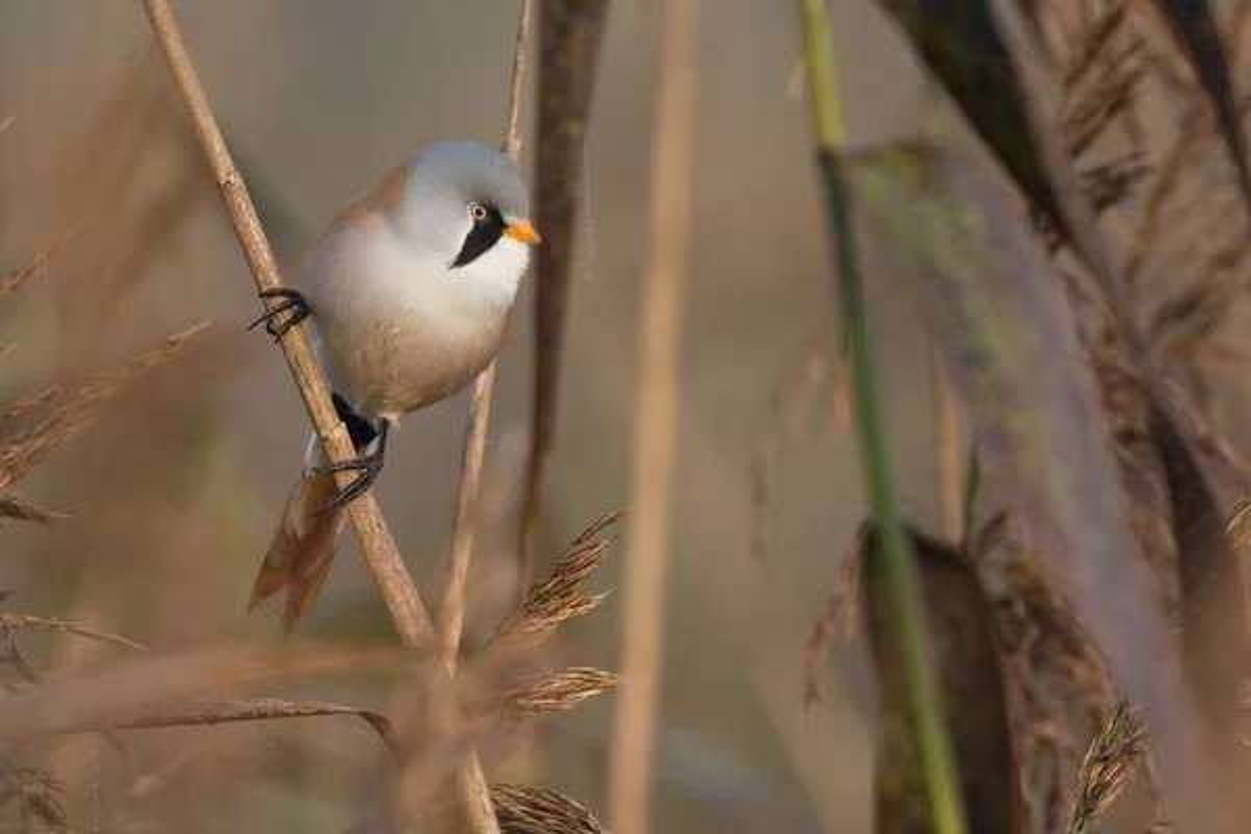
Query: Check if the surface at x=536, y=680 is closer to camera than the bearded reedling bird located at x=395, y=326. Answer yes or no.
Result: Yes
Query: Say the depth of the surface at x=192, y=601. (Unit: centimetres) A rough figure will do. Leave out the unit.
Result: 48
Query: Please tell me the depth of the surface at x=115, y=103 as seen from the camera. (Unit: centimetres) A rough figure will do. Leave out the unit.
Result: 51
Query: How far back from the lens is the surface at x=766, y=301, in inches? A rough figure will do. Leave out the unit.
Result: 32
